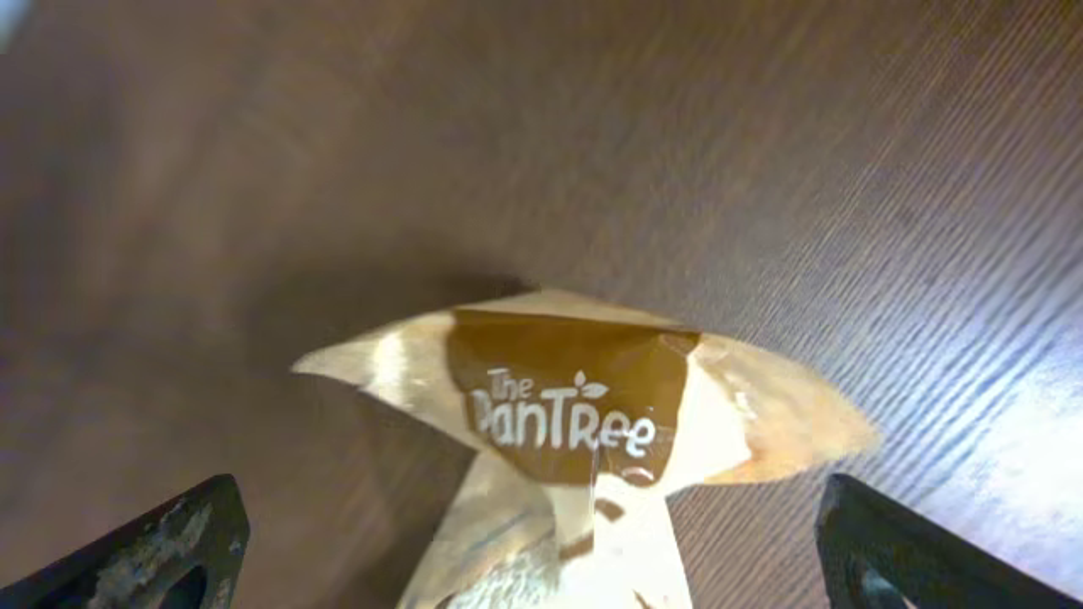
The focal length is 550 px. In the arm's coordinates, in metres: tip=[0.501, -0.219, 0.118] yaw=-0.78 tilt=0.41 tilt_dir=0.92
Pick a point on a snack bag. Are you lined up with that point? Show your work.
Snack bag: at (615, 406)
Where the gripper would land: (547, 430)
Error right in the image: about 0.017 m
Error up in the image: about 0.007 m
Image right, in the arm's axes = (cos(yaw), sin(yaw)) = (cos(-0.78), sin(-0.78)) = (0.711, -0.703)
Image up, in the arm's axes = (-sin(yaw), cos(yaw)) = (0.703, 0.711)
Move = error right * image right + error up * image up = 0.017 * (0.711, -0.703) + 0.007 * (0.703, 0.711) = (0.017, -0.007) m
New position = tip + move = (0.501, -0.219) + (0.017, -0.007) = (0.518, -0.226) m
Distance to move = sqrt(0.017^2 + (-0.007)^2) = 0.018 m
Lined up (within 0.02 m)? 0.018 < 0.02, so yes
